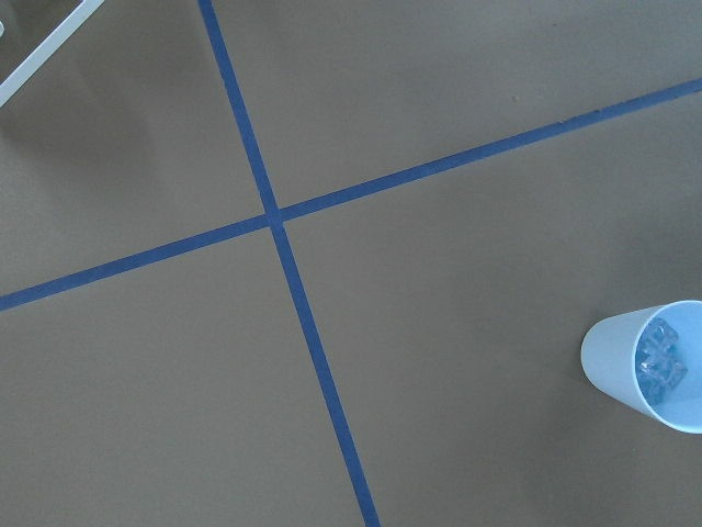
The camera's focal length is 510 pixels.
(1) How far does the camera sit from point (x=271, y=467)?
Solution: about 14.3 in
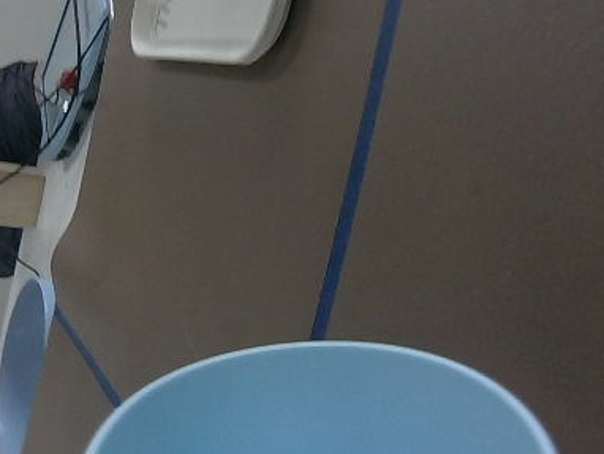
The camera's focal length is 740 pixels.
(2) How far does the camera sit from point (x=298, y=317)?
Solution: about 12.9 in
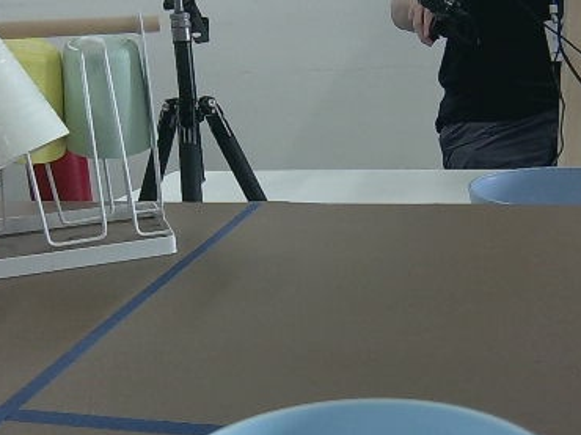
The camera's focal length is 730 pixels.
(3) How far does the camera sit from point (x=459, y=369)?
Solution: about 13.7 in
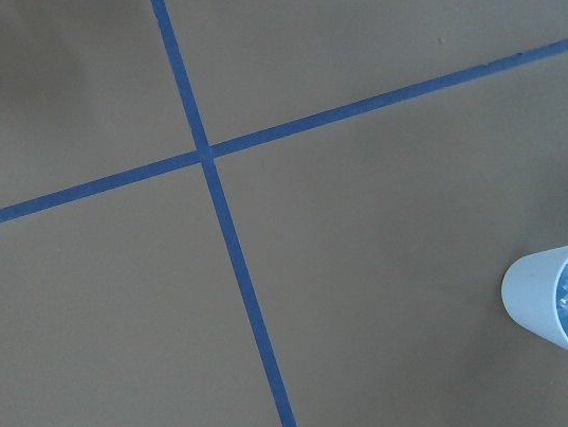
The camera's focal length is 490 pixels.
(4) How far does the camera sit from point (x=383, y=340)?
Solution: about 14.7 in
